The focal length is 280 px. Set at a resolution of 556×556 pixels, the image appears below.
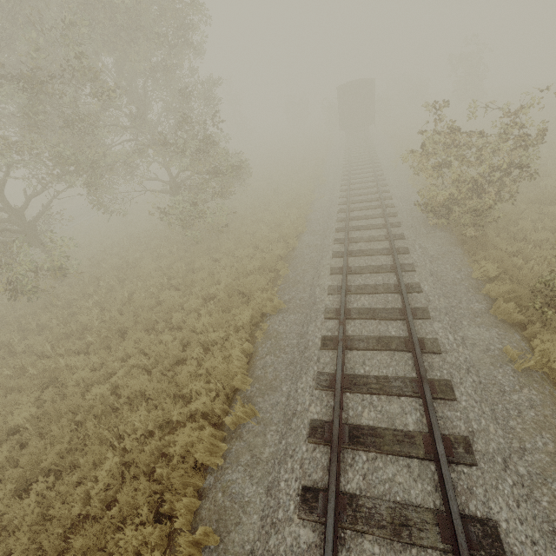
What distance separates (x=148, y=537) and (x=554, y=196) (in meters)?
15.7

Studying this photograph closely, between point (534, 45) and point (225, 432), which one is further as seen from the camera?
point (534, 45)

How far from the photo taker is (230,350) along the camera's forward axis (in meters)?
7.56

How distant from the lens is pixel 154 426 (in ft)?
20.6

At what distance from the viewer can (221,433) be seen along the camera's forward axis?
18.1 feet

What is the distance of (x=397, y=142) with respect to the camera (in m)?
23.6

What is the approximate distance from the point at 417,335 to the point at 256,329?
4.29 metres

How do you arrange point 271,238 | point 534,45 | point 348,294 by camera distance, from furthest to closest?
point 534,45 → point 271,238 → point 348,294

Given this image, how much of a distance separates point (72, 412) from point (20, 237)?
6164 mm

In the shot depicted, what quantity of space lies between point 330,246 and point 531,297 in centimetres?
586

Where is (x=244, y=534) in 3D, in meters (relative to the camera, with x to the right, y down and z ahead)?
(-0.49, 3.73, 4.04)

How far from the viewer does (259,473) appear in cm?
468

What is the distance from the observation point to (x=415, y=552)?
11.3ft

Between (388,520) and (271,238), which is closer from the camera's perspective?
(388,520)

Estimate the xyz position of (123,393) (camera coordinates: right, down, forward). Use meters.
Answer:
(-3.72, 2.78, 6.71)

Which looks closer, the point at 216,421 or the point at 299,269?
the point at 216,421

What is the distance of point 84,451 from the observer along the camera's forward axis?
6.03 meters

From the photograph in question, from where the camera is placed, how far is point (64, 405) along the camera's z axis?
22.1 feet

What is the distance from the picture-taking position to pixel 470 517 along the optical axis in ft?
11.7

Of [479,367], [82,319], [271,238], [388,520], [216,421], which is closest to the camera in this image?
[388,520]

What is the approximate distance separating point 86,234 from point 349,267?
63.4 ft

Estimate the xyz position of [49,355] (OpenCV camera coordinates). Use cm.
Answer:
(-747, 255, 911)
